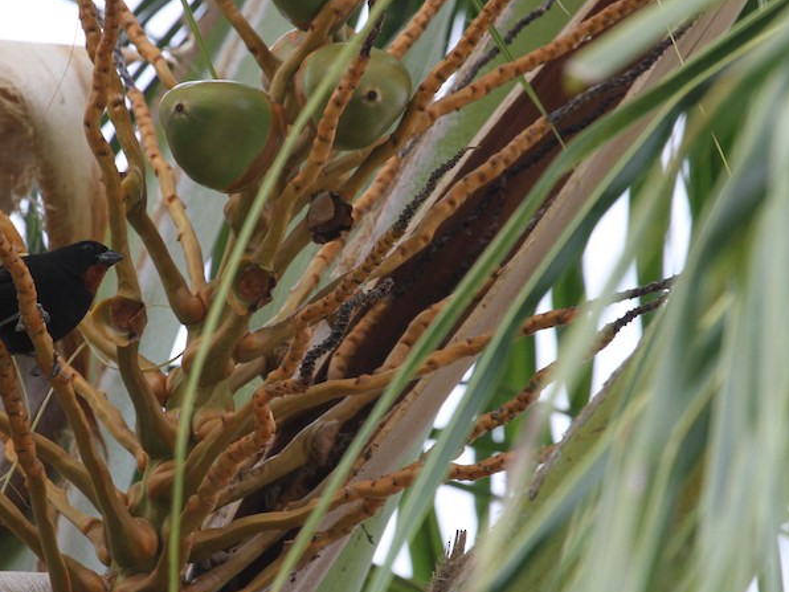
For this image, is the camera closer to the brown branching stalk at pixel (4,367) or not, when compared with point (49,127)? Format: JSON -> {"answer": true}
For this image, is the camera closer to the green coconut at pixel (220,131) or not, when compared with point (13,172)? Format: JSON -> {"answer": true}
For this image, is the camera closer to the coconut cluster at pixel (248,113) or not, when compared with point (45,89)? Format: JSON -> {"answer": true}
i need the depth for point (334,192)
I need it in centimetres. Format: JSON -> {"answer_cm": 164.5}
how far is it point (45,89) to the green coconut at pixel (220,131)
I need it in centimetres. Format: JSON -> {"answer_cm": 56.7}
